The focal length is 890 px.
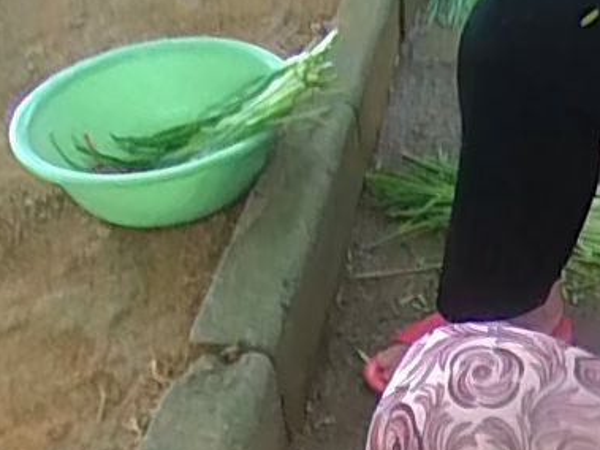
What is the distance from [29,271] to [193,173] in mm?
239

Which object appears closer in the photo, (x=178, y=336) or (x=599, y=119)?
(x=599, y=119)

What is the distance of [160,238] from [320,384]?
27.8 centimetres

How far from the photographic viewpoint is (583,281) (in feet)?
3.86

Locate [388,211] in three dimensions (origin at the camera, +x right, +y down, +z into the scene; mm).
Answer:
(135, -21, 1351)

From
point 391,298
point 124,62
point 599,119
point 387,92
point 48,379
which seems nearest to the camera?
point 599,119

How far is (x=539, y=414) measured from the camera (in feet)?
1.11

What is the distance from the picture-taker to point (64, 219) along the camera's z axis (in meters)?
1.19

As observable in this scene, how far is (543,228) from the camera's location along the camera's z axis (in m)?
0.99

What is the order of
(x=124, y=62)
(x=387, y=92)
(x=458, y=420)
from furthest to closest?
1. (x=387, y=92)
2. (x=124, y=62)
3. (x=458, y=420)

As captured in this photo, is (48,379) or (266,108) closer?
(48,379)

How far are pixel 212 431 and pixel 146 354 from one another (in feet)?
0.57

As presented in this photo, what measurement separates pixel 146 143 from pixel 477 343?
994mm

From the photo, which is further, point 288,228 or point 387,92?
point 387,92

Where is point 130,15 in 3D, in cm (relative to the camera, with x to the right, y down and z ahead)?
(-33.6, -41.7, 179.6)

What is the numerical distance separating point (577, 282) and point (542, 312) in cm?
18.5

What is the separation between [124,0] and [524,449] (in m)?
1.70

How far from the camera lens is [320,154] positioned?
1222 mm

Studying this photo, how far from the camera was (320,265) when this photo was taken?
1087mm

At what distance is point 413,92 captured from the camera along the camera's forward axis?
67.31 inches

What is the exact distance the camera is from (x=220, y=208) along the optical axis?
113.9 centimetres

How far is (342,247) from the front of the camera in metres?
1.21

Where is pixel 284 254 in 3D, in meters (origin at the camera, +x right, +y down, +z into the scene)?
(-0.018, 0.033, 1.017)
